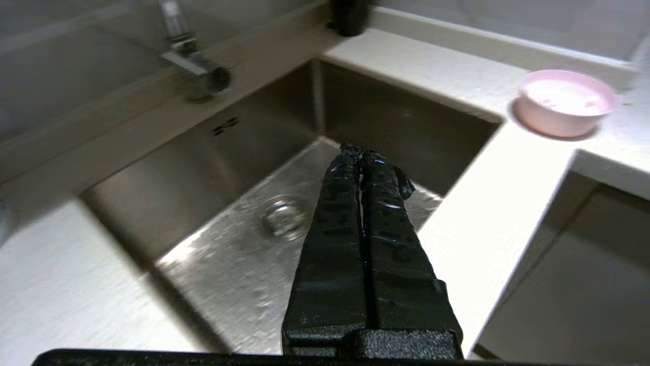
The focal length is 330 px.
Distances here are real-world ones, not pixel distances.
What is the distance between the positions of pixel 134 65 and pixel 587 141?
68.1cm

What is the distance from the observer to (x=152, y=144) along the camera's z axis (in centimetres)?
50.5

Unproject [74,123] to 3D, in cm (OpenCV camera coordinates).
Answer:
(-38.5, -9.5, 49.3)

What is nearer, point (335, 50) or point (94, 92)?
point (94, 92)

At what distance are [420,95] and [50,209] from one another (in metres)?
0.571

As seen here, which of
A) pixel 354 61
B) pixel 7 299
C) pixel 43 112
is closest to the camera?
pixel 7 299

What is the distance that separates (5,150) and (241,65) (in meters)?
0.387

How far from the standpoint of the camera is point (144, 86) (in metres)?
0.534

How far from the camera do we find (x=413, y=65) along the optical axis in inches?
23.98

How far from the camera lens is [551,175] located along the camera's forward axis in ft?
1.362

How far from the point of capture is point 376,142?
27.39 inches

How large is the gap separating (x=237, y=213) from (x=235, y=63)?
293 mm

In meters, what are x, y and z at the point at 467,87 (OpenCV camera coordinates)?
(0.231, -0.166, 0.554)

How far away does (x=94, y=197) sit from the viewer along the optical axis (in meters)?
0.462

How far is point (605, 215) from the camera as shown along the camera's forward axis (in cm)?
48.6

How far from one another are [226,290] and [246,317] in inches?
2.55

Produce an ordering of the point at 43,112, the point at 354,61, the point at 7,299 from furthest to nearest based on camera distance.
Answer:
the point at 354,61
the point at 43,112
the point at 7,299

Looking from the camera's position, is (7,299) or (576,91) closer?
(7,299)

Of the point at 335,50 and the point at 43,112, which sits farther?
the point at 335,50

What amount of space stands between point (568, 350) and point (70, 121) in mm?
1059

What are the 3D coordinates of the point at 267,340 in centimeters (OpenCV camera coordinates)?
(-9.8, 24.2, 51.9)

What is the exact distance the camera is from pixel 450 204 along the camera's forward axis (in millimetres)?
396

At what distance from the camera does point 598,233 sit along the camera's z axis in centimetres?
51.2
